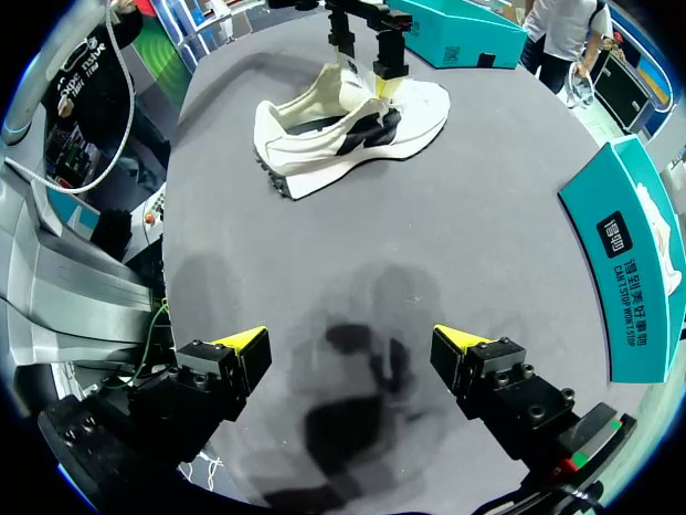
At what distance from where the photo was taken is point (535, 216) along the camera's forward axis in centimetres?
24.5

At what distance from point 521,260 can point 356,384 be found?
0.25m

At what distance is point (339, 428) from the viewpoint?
0.687 ft

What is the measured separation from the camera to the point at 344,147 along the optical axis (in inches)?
9.49

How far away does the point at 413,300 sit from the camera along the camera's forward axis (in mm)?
241

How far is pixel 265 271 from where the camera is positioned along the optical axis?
271 millimetres

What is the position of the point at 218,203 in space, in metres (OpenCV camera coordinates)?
(-0.188, -0.078, 0.310)

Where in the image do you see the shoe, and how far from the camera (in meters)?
[347,125], 0.219 meters

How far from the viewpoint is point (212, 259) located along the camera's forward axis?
285mm

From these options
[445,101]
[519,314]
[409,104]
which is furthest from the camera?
[445,101]

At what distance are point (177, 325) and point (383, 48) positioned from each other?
41.9cm

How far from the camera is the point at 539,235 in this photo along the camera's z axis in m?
0.24

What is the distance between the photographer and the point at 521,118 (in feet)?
0.97

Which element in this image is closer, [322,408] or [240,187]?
[322,408]

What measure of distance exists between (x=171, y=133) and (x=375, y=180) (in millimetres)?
1697

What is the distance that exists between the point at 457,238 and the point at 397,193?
3.65 inches

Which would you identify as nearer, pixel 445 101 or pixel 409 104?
pixel 409 104

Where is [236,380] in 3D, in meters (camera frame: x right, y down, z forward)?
(-0.042, 0.049, 0.077)
